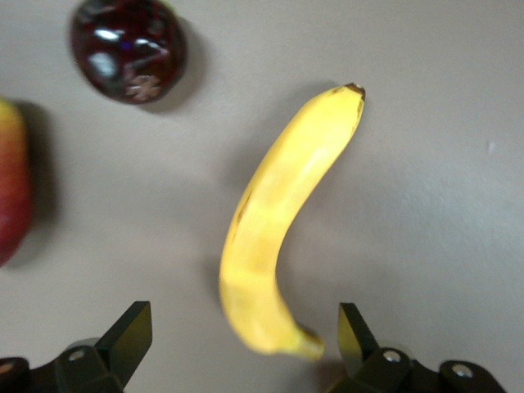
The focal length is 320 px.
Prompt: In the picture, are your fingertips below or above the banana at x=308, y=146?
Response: below

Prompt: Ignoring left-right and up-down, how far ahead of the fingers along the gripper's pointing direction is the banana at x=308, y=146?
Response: 27mm

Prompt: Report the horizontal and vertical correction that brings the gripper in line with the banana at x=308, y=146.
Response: 35mm to the right, 91mm up

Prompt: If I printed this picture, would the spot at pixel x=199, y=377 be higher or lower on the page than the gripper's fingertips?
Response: lower

